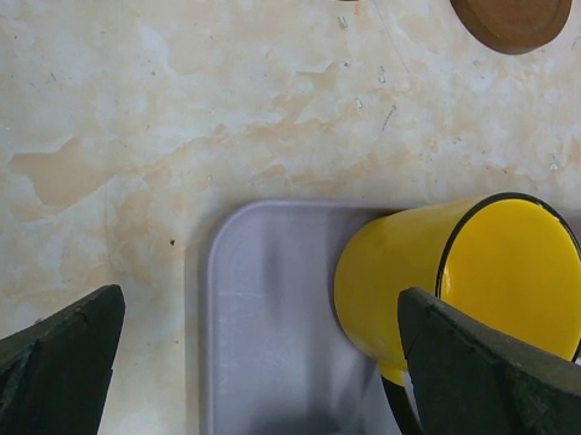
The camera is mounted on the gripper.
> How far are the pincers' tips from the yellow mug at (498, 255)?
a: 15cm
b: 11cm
a
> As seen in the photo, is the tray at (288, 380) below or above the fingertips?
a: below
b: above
a
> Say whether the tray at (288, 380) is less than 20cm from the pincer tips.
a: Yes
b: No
a
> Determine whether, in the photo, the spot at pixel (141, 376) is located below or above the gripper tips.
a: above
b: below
b
